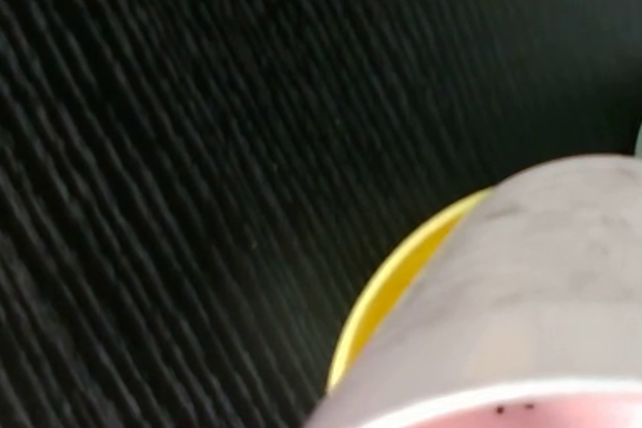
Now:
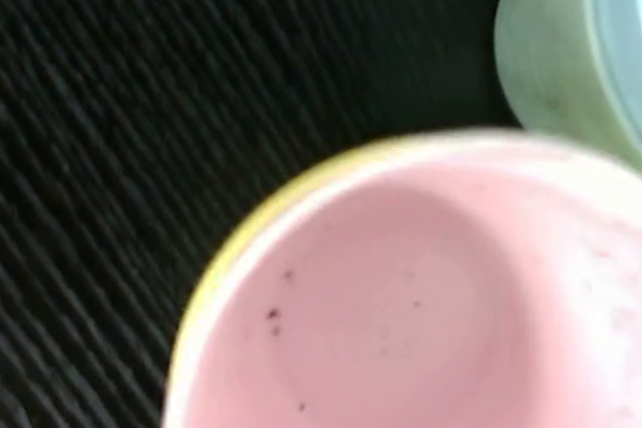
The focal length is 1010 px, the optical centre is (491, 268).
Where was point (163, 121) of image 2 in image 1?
[340, 210]
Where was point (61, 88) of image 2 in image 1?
[257, 176]
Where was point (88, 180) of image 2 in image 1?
[270, 257]
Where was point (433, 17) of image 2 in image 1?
[581, 134]
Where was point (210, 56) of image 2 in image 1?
[386, 156]
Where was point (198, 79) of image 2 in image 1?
[373, 176]
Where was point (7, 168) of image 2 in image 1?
[204, 242]
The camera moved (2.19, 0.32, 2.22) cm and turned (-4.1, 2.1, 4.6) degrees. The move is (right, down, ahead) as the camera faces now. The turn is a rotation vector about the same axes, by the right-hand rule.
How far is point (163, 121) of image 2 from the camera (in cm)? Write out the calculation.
In image 1: (340, 210)
Lens distortion: small
Without the rotation = (340, 210) rotated by (4.1, -2.1, -4.6) degrees = (294, 151)
Parallax in x = 294 − 163 = 131 px
Pixels from centre = 294 − 491 = -197 px
Depth = (focal length × move right − pixels from centre × move ahead) / parallax = (1010 × 2.19 − (-197) × 2.22) / 131 = (2211.9 − (-437.34)) / 131 = 2649.24 / 131 = 20.2 cm
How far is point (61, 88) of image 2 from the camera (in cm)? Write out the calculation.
In image 1: (257, 176)
Lens distortion: small
Without the rotation = (257, 176) rotated by (4.1, -2.1, -4.6) degrees = (206, 122)
Parallax in x = 206 − 61 = 145 px
Pixels from centre = 206 − 491 = -285 px
Depth = (focal length × move right − pixels from centre × move ahead) / parallax = (1010 × 2.19 − (-285) × 2.22) / 145 = (2211.9 − (-632.7)) / 145 = 2844.6 / 145 = 19.6 cm
